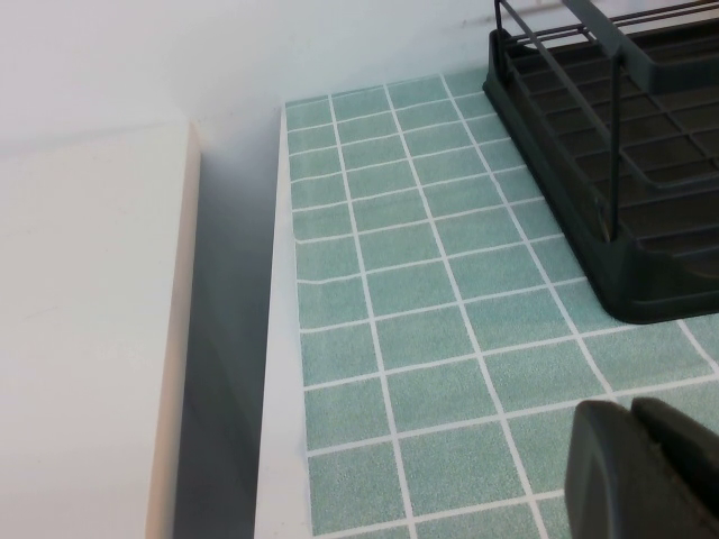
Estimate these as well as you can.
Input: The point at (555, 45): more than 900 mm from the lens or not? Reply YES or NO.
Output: NO
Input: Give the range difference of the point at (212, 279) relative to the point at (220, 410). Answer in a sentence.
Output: I'd say -129 mm.
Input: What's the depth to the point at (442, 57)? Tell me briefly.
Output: Estimated at 604 mm.
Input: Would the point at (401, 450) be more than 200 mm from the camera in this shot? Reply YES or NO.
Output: YES
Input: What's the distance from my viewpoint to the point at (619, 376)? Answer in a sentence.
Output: I'd estimate 320 mm.
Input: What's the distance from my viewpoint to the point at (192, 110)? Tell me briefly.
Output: Looks like 617 mm.
